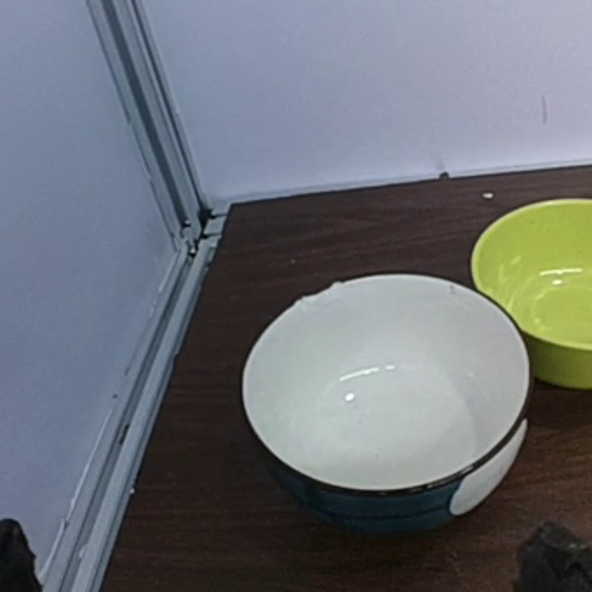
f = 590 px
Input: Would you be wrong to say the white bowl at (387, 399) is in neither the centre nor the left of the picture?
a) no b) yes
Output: a
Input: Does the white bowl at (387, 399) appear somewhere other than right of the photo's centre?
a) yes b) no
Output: b
